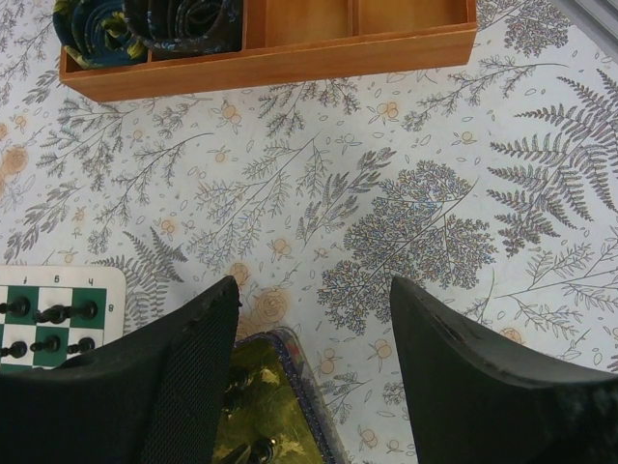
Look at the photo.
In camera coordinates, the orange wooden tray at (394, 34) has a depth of 11.9 inches.
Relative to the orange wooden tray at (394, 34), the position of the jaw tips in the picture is lower.
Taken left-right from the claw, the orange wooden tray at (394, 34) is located 2.2 inches to the right.
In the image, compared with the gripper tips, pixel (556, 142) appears higher.
